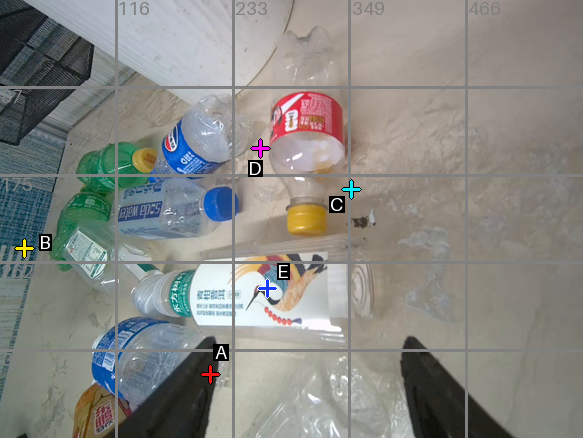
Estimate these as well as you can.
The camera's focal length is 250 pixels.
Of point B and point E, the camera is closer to point E.
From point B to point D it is 712 mm.
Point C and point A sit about 158 mm from each other.
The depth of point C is 206 mm.
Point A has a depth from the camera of 93 mm.
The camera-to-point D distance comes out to 278 mm.
